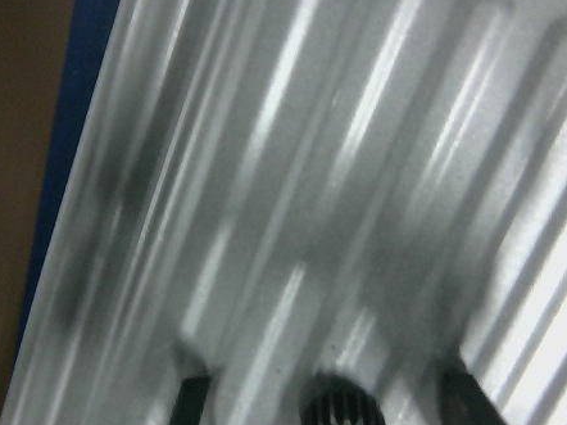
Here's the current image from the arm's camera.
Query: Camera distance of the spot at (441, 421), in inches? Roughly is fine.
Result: Roughly 6 in
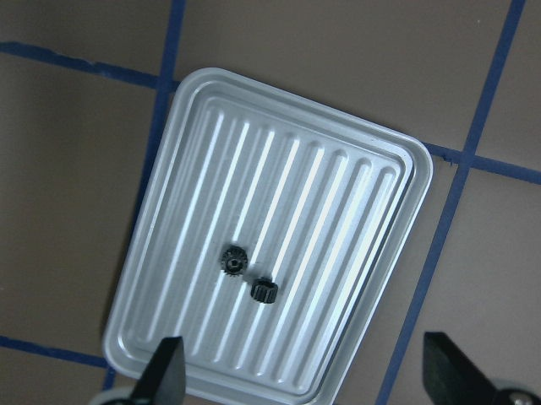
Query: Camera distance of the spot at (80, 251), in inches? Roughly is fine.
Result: Roughly 12 in
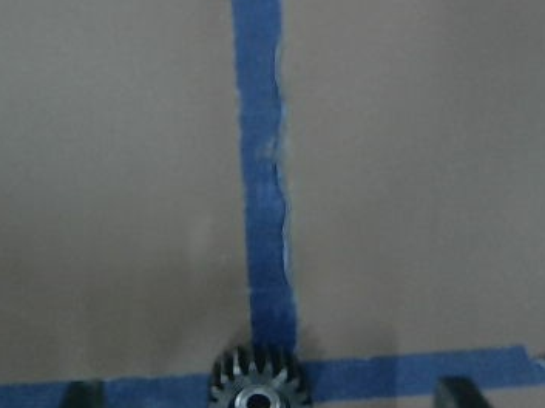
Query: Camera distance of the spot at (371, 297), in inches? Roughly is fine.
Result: Roughly 6 in
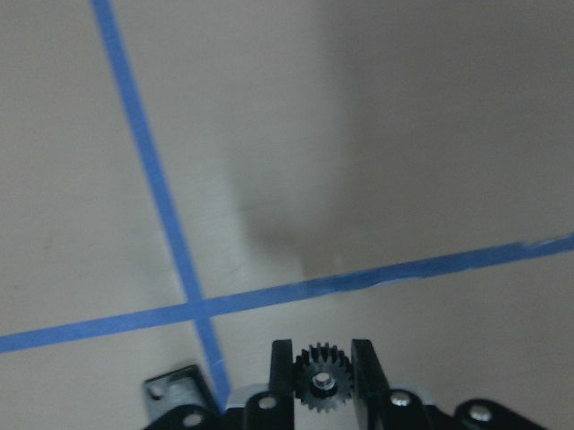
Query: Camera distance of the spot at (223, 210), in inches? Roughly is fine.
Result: Roughly 8 in
